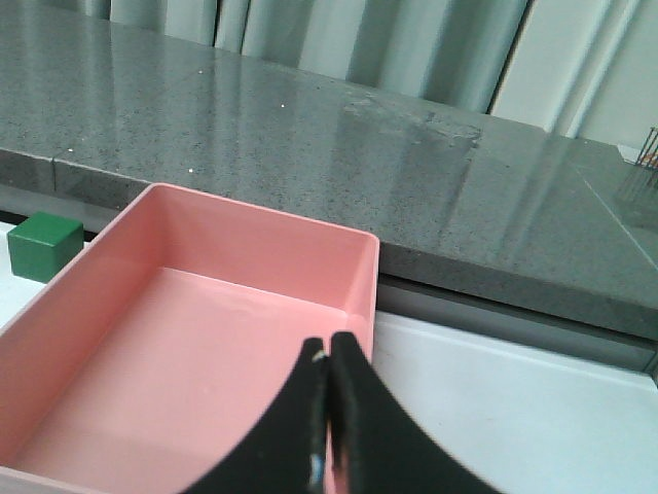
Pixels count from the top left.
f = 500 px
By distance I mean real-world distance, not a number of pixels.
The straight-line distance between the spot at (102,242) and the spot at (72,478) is 18.0 centimetres.
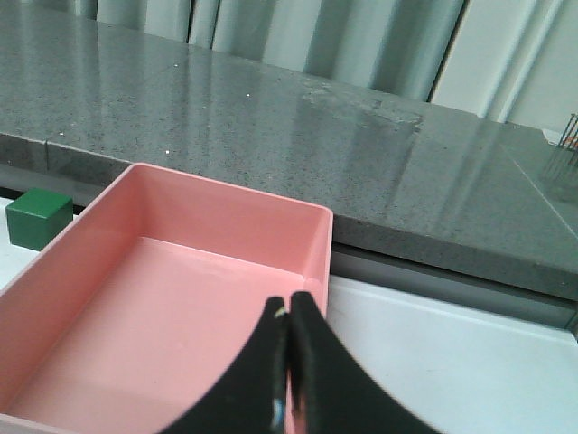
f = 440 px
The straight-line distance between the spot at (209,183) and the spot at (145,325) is 17.0 centimetres.
